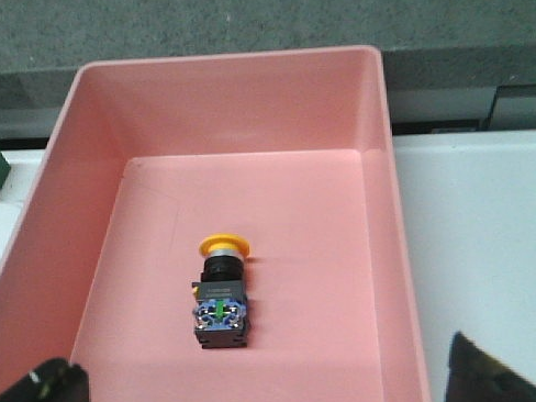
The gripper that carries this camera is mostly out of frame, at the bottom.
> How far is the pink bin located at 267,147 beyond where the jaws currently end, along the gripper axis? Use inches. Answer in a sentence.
Moving straight along its axis, the tool tip reaches the level of the pink bin located at 267,147 after 15.4 inches.
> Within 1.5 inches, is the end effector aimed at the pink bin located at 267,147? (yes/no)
Yes
